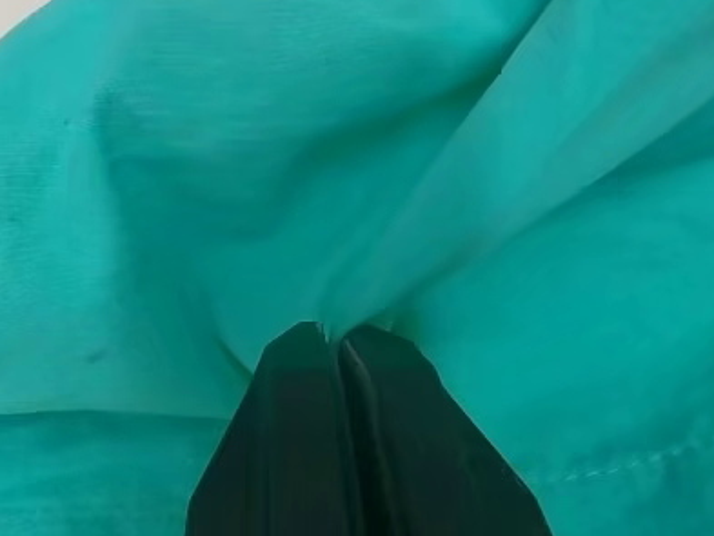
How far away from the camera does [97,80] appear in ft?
0.30

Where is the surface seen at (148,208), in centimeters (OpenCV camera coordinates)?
(-2.9, -0.8, 9.6)

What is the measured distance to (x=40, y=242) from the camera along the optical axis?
0.09 meters

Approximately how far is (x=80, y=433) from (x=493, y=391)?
6.4cm

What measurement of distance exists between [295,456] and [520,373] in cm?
4.9

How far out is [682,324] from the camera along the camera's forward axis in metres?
0.11

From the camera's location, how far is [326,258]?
0.10 metres

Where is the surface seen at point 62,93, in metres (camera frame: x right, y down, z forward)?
(-0.040, -0.024, 0.093)

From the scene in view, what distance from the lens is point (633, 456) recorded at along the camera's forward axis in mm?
104

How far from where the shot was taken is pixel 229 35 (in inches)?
3.78

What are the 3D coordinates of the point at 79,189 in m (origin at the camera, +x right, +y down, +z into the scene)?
(-0.037, -0.010, 0.091)

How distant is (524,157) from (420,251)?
17 mm

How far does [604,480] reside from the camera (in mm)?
103

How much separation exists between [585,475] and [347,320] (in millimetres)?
41

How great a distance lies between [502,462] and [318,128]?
0.166ft

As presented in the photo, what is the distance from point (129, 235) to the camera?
9.5cm

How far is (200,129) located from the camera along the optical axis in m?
0.09

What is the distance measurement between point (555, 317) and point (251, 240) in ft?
0.15
